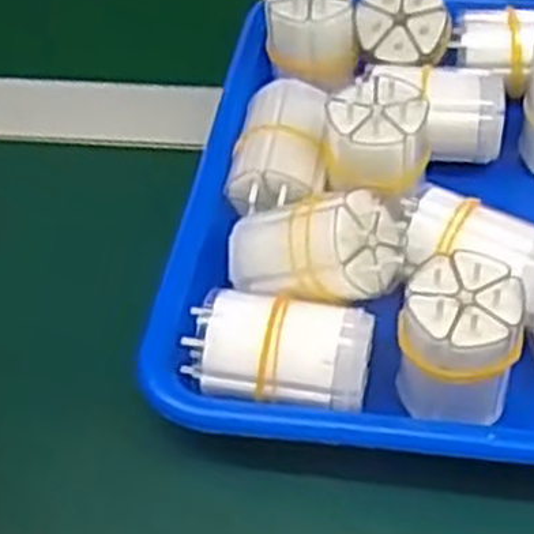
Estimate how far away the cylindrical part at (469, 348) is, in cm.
34.7
